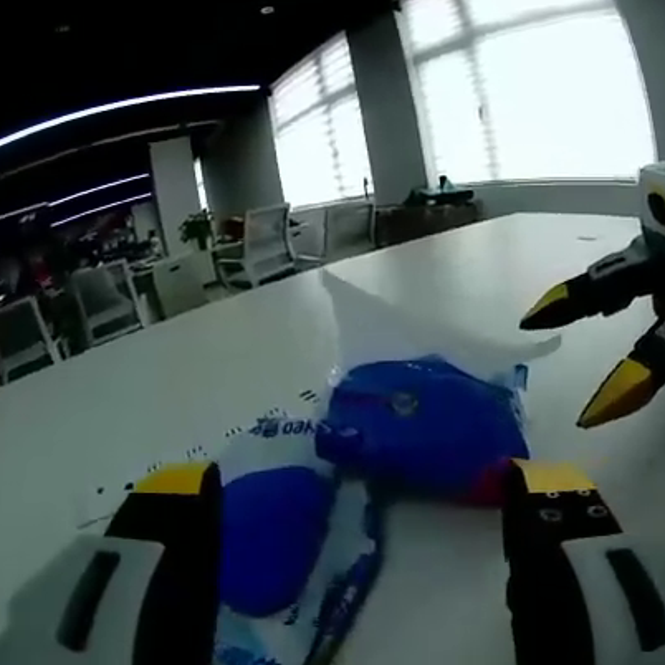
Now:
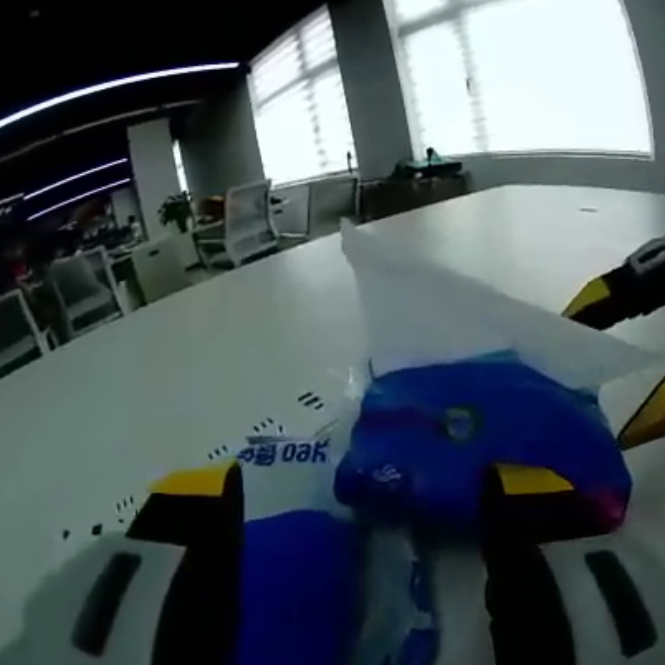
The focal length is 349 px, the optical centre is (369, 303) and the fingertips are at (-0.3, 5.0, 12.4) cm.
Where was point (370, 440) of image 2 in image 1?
[341, 413]
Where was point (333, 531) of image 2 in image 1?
[313, 484]
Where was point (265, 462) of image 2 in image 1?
[270, 434]
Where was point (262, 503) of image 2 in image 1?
[262, 462]
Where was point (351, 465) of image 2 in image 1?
[324, 428]
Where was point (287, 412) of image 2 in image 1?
[289, 403]
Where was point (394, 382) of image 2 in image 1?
[360, 373]
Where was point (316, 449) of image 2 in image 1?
[308, 424]
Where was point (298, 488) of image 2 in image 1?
[292, 451]
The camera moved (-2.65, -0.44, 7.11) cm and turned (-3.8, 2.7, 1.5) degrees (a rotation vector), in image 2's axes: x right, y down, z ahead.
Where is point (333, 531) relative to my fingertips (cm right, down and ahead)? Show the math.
Match in image 1: (313, 484)
Lens distortion: too large to triangulate
Depth by eye ≈ 13.7 cm
Right of the camera ≈ -1.7 cm
Down from the camera ≈ 10.6 cm
From the fingertips = (right, down, depth) - fingertips = (-1.7, 10.6, 13.7) - (-0.3, 5.0, 12.4) = (-1.4, 5.6, 1.3) cm
Between the fingers? no
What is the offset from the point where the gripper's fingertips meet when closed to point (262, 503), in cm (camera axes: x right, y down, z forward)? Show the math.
Match in image 1: (262, 462)
Lens distortion: too large to triangulate
Depth by eye ≈ 15.4 cm
Right of the camera ≈ -5.6 cm
Down from the camera ≈ 10.4 cm
From the fingertips = (right, down, depth) - fingertips = (-5.6, 10.4, 15.4) - (-0.3, 5.0, 12.4) = (-5.3, 5.4, 3.0) cm
Between the fingers? no
